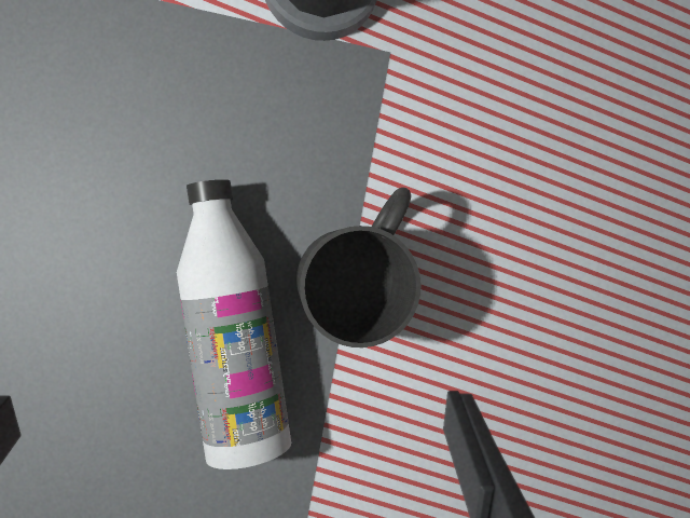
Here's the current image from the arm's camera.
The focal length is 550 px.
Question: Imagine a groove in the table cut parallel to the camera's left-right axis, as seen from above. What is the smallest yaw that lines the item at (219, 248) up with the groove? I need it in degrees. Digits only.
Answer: 82

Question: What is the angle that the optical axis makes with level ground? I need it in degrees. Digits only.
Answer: 83

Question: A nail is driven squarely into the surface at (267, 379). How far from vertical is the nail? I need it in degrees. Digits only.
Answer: 47

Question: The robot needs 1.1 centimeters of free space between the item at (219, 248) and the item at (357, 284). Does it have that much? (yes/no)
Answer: yes

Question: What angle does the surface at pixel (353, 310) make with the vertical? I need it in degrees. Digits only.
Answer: 90

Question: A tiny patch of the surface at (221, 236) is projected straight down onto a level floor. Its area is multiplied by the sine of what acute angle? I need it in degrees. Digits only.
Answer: 61

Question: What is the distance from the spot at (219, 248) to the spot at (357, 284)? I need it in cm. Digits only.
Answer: 11.4

